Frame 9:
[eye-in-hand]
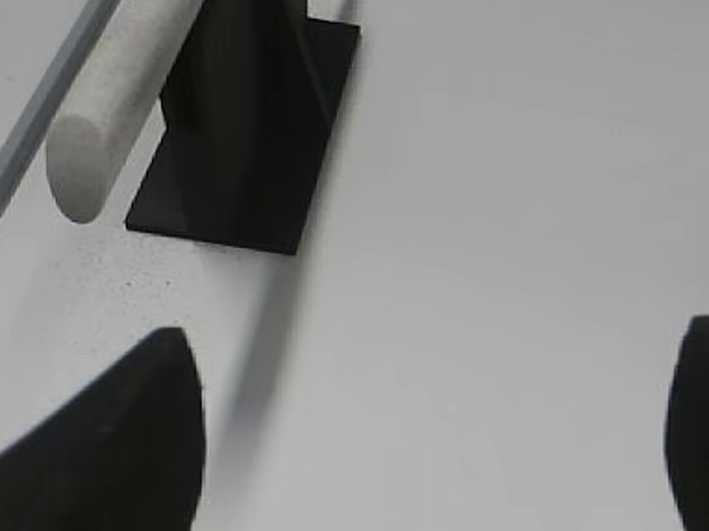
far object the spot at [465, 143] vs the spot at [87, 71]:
spot at [465, 143]
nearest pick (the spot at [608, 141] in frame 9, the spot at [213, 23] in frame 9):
spot at [213, 23] in frame 9
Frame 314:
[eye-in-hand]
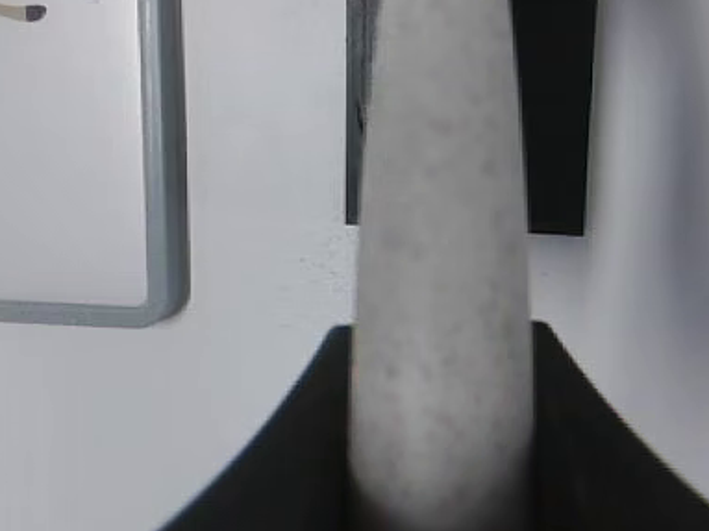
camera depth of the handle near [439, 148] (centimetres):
8.8
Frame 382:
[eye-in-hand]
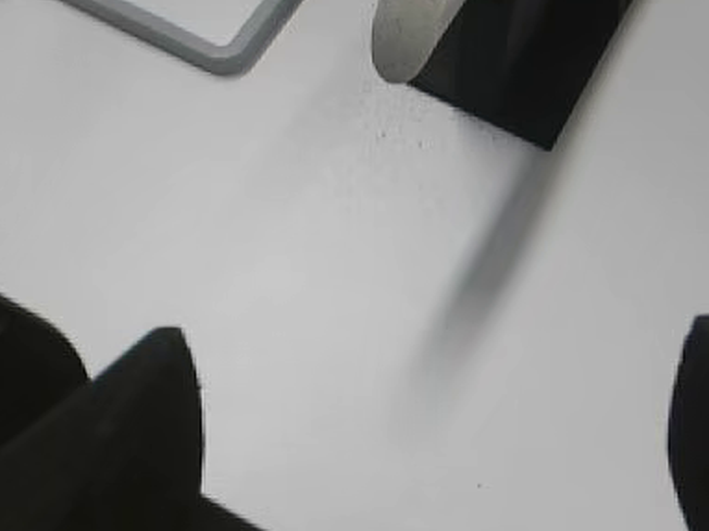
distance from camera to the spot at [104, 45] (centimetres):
40.4
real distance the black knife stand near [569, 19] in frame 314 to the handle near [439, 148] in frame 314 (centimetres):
20.0
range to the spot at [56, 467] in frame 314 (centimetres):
34.9
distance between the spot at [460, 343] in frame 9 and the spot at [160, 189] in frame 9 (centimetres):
15.8
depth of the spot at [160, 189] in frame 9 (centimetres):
43.5
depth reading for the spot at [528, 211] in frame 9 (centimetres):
43.6
